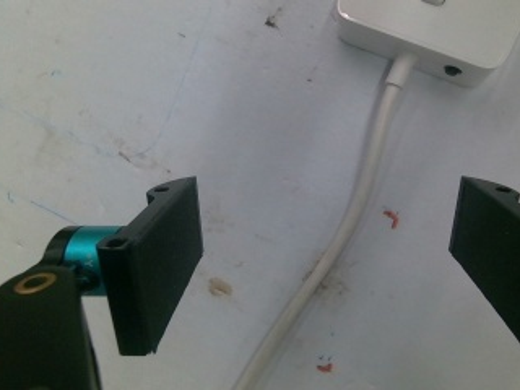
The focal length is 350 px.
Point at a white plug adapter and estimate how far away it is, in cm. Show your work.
Location: (459, 33)
Edges: (348, 43), (514, 43)
Apparent size = 514 - 348 = 166 px
Actual size ≈ 8.1 cm
Depth = focal length * actual size / apparent size = 350 * 8.1 / 166 = 17.1 cm
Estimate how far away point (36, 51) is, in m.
0.241
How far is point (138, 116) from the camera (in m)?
0.227
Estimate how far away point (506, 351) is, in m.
0.188
